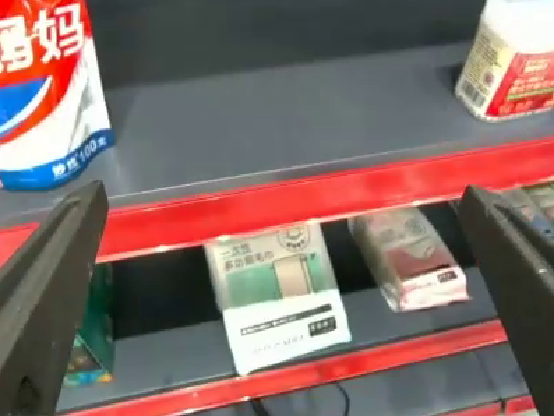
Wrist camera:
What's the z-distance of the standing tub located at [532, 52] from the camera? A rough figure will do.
roughly 0.35 m
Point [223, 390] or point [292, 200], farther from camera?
point [223, 390]
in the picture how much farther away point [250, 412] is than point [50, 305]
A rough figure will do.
roughly 0.91 m
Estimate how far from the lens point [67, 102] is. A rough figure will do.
roughly 0.31 m
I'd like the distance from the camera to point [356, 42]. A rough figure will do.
roughly 0.48 m
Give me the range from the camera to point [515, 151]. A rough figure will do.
roughly 0.39 m
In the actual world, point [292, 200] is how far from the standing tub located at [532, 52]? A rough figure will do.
roughly 0.21 m
